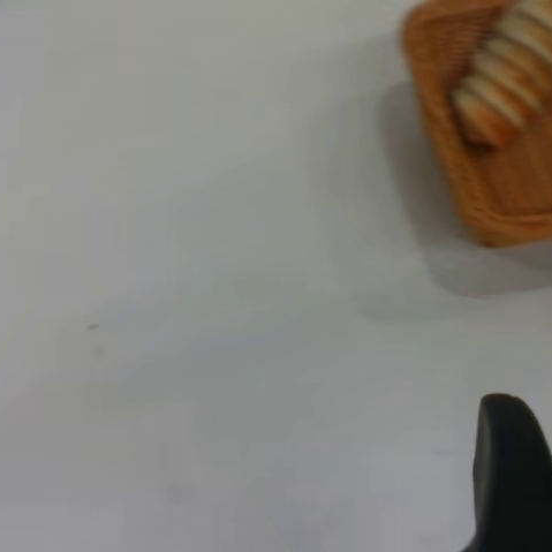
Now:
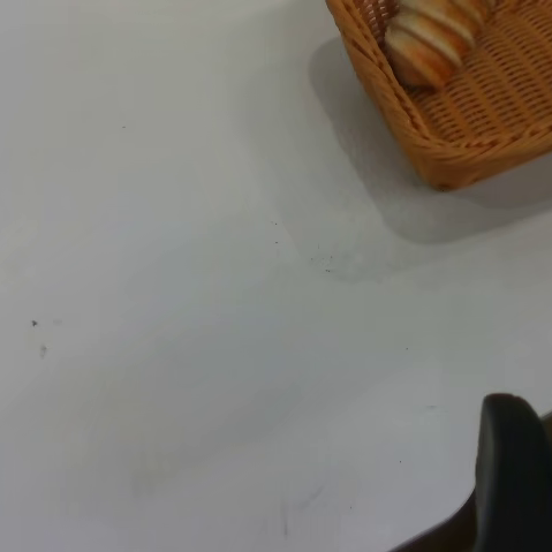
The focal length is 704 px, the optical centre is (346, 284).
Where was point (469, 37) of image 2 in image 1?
[536, 105]
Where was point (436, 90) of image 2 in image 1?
[497, 149]
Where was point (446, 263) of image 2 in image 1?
[479, 320]
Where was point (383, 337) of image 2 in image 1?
[410, 383]
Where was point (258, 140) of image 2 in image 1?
[321, 172]
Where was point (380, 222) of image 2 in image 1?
[424, 271]
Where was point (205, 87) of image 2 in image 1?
[279, 112]
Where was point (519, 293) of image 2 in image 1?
[543, 361]
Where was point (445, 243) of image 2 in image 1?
[481, 301]
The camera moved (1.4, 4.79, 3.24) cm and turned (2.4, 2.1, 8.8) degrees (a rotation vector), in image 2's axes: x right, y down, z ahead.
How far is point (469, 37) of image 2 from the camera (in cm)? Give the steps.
In image 1: (536, 105)
Lens distortion: small
Without the rotation = (536, 105) rotated by (-2.4, -2.1, -8.8) degrees = (480, 113)
Disparity in y = 113 - 37 = 76 px
Pixels from centre = 113 - 284 = -171 px
Depth = (focal length * move down - pixels from centre * move ahead) / disparity = (704 * 4.79 - (-171) * 3.24) / 76 = (3372.16 - (-554.04)) / 76 = 3926.2 / 76 = 51.7 cm
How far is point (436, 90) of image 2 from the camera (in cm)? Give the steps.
In image 1: (497, 149)
Lens distortion: small
Without the rotation = (497, 149) rotated by (-2.4, -2.1, -8.8) degrees = (449, 161)
Disparity in y = 161 - 90 = 71 px
Pixels from centre = 161 - 284 = -123 px
Depth = (focal length * move down - pixels from centre * move ahead) / disparity = (704 * 4.79 - (-123) * 3.24) / 71 = (3372.16 - (-398.52)) / 71 = 3770.68 / 71 = 53.1 cm
